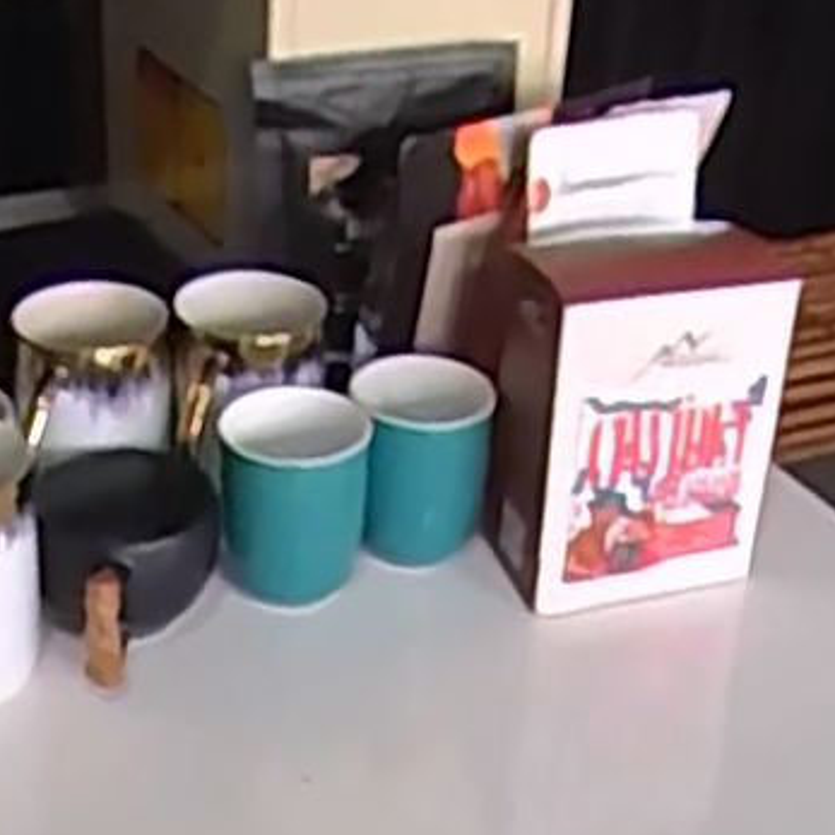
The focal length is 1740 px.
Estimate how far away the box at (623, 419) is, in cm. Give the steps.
Opposite edges: (635, 235), (635, 600)
Physical size ≈ 16.5 cm
Apparent size = 600 - 235 = 365 px
Distance = focal length × physical size / apparent size = 1740 × 16.5 / 365 = 78.7 cm
